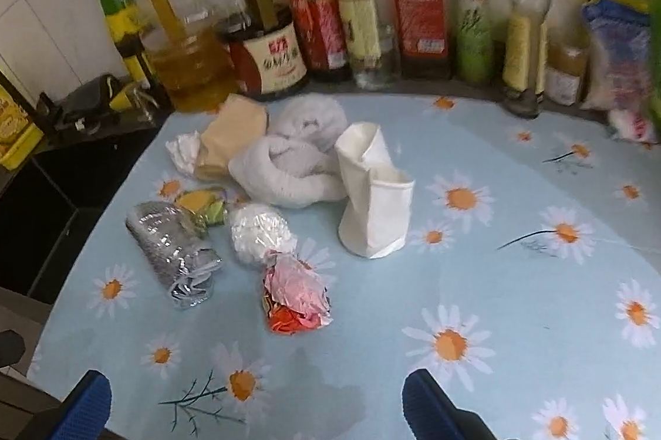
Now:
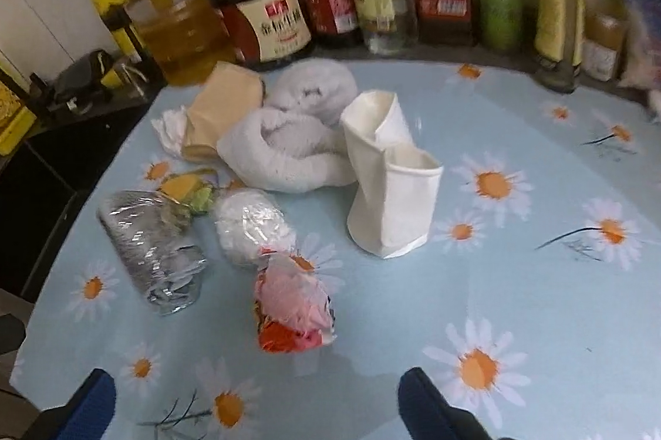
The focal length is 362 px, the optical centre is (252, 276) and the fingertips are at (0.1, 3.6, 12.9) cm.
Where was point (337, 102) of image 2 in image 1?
[330, 132]
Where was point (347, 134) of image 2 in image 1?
[339, 158]
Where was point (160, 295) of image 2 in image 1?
[182, 290]
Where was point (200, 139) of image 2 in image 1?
[213, 160]
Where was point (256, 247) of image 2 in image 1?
[265, 249]
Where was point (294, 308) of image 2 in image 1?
[299, 294]
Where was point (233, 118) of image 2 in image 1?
[241, 142]
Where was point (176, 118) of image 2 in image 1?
[190, 141]
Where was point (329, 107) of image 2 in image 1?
[324, 135]
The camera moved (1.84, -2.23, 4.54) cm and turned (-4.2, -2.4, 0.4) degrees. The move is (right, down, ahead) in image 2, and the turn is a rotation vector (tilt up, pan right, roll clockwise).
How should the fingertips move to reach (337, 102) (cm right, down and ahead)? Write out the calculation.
In image 1: (330, 132)
Lens distortion: too large to triangulate
Estimated depth ≈ 23.1 cm
Right of the camera ≈ 6.0 cm
Down from the camera ≈ -12.3 cm
Offset = (right, down, depth) - fingertips = (6.0, -12.3, 23.1) - (0.1, 3.6, 12.9) = (5.9, -15.9, 10.2) cm
Between the fingers? no
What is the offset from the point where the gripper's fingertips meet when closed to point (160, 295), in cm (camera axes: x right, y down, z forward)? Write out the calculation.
In image 1: (182, 290)
Lens distortion: small
With the camera's turn undone = (182, 290) rotated by (4.2, 2.4, -0.4) degrees = (198, 264)
Parallax in x = 198 - 160 = 38 px
Pixels from centre = 198 - 252 = -54 px
Depth = (focal length * move right - pixels from centre * move ahead) / parallax = (362 * 1.84 - (-54) * 4.54) / 38 = (666.08 - (-245.16)) / 38 = 911.24 / 38 = 24.0 cm
Right of the camera ≈ -6.3 cm
Down from the camera ≈ 1.4 cm
Offset = (right, down, depth) - fingertips = (-6.3, 1.4, 24.0) - (0.1, 3.6, 12.9) = (-6.4, -2.2, 11.1) cm
Between the fingers? no
